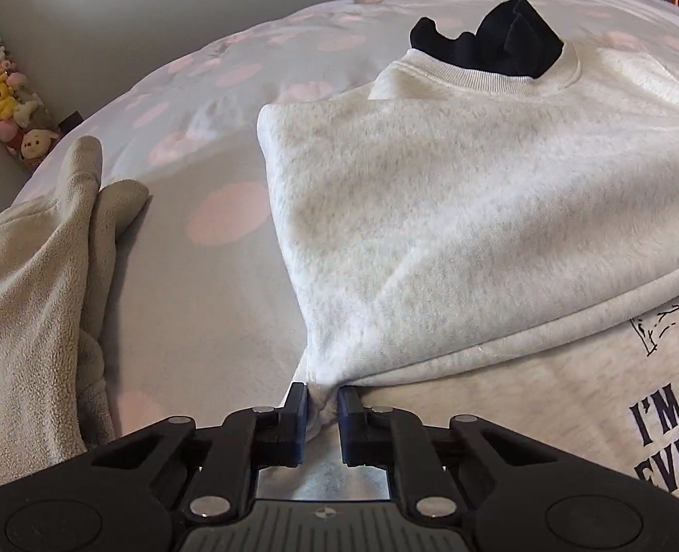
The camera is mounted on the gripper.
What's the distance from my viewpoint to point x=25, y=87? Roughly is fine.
Estimated at 46 in.
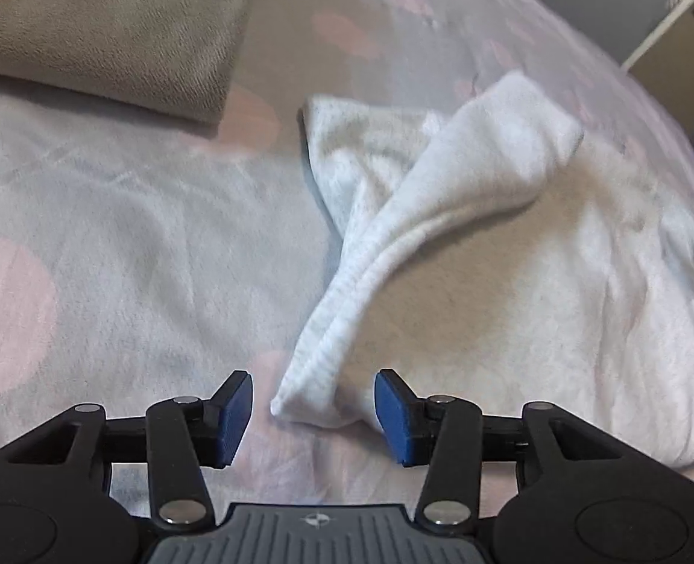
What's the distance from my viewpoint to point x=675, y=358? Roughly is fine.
Estimated at 13 in.
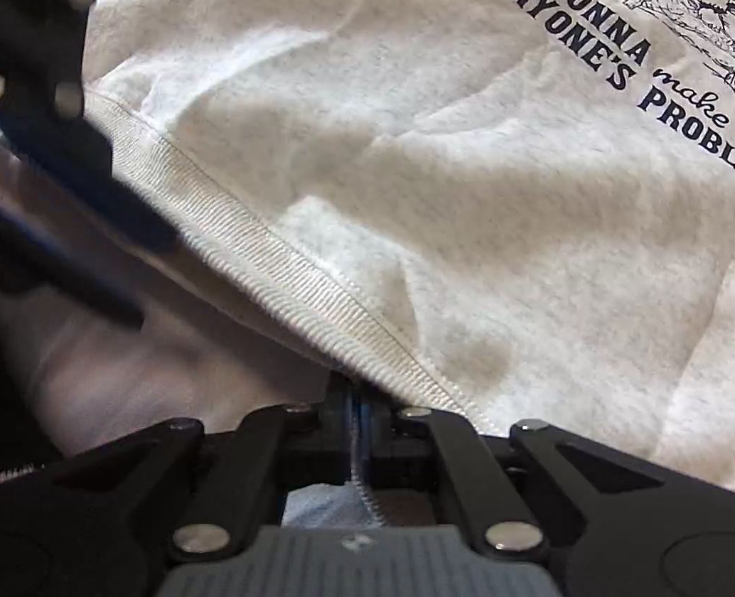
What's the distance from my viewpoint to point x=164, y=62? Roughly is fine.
Estimated at 9 in.
